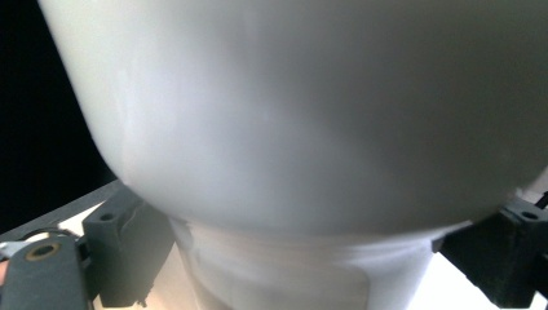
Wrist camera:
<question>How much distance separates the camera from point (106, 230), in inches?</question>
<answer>I'd say 2.6 inches.</answer>
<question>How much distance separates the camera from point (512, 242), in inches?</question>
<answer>I'd say 2.6 inches.</answer>
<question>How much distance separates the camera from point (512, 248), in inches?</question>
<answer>I'd say 2.6 inches.</answer>
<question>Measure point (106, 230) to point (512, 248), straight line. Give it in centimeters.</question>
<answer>Close to 9.5 centimeters.</answer>
